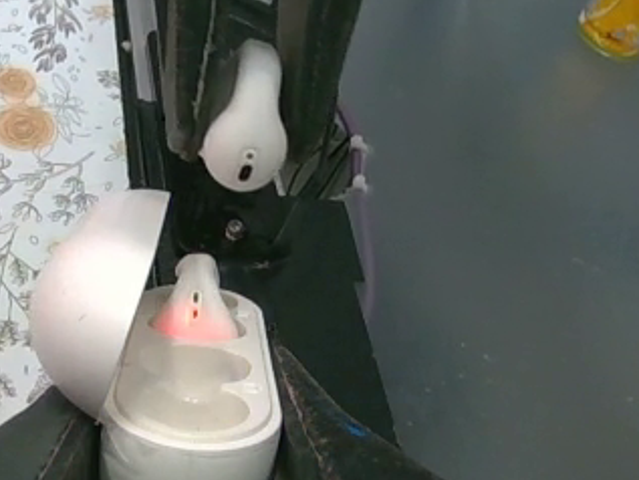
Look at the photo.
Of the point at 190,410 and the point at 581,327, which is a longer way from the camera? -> the point at 581,327
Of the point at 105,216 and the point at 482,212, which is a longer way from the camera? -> the point at 482,212
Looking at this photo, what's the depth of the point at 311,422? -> 0.102 m
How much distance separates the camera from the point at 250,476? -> 0.097 m
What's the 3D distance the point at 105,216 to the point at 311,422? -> 0.040 m
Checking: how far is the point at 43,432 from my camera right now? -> 0.093 m
